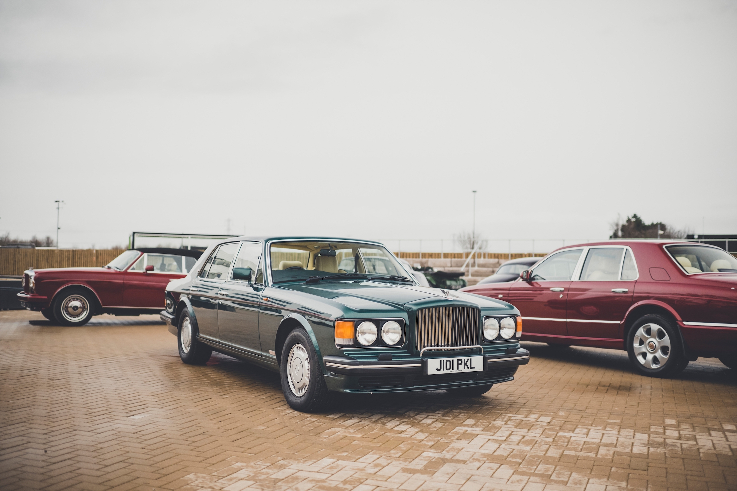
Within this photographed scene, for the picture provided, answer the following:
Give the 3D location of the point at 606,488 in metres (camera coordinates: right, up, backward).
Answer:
(1.42, -1.46, -3.49)

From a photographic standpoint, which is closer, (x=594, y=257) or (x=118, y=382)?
(x=118, y=382)

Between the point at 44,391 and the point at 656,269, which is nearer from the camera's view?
the point at 44,391

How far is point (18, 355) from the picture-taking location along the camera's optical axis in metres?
8.32

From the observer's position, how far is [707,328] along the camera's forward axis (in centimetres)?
650

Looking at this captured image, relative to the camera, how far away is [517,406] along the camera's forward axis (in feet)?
18.7

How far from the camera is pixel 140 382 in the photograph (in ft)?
21.6

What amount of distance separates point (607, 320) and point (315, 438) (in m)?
4.76

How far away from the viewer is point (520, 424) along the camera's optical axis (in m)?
5.00

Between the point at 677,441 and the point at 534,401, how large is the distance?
160 cm

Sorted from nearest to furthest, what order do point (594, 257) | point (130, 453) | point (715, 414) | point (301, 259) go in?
1. point (130, 453)
2. point (715, 414)
3. point (301, 259)
4. point (594, 257)

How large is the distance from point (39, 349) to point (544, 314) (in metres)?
7.69

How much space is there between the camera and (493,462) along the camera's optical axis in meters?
3.96

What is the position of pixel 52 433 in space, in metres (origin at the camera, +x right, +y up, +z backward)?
(-2.45, -1.46, -4.52)

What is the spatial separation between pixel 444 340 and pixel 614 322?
3.55 metres

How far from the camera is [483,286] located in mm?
9914

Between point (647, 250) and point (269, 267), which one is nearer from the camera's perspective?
point (269, 267)

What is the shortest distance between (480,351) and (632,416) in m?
1.54

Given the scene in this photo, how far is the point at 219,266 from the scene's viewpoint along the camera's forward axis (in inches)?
290

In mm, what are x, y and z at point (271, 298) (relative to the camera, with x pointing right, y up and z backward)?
(-956, -523, -5715)

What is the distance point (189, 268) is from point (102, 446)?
959 centimetres

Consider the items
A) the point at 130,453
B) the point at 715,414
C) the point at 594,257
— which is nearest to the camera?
the point at 130,453

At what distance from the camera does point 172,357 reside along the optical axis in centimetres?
854
